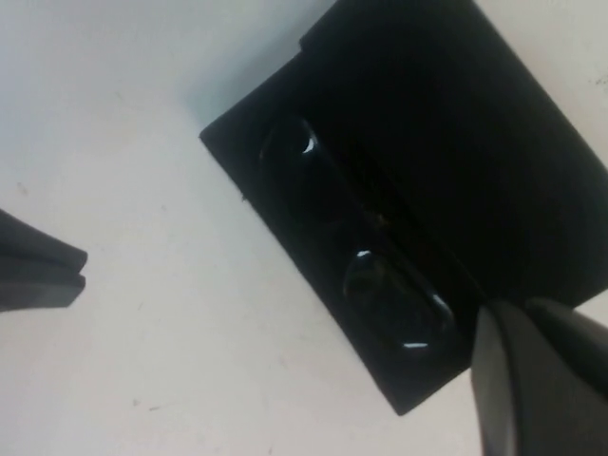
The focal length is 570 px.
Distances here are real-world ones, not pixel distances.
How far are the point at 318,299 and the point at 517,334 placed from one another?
0.212m

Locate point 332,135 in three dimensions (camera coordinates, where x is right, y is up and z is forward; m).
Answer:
(0.014, 0.050, 0.277)

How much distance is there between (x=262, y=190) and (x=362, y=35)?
0.087 m

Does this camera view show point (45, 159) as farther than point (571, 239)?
Yes

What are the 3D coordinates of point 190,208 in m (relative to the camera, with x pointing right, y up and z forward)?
(-0.063, 0.018, 0.325)

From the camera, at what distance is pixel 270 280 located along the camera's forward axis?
1.024 ft

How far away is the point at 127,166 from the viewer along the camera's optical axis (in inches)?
13.21

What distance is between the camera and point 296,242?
0.931 feet

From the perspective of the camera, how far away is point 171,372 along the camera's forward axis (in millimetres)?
322

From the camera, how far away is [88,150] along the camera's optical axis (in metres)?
0.342

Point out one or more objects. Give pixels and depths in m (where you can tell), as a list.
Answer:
- glasses [366, 265]
- case [455, 142]: 0.260 m

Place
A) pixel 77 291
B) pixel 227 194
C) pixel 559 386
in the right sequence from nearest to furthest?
1. pixel 559 386
2. pixel 77 291
3. pixel 227 194

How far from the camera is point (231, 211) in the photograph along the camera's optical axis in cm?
31.9

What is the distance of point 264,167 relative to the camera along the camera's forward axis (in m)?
0.284

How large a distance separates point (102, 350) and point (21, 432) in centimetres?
7.1

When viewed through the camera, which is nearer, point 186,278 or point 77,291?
point 77,291

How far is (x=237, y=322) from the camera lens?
0.315 meters

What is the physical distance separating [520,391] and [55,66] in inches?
14.01
